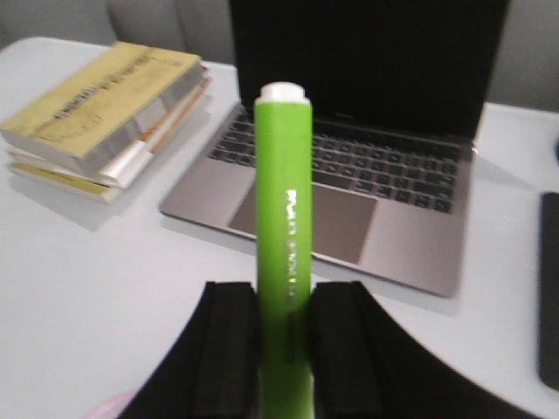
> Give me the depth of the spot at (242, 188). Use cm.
47.2
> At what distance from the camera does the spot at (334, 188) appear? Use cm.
46.2
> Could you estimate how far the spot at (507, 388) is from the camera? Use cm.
31.8
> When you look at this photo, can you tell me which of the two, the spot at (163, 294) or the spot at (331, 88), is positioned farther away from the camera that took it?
spot at (331, 88)
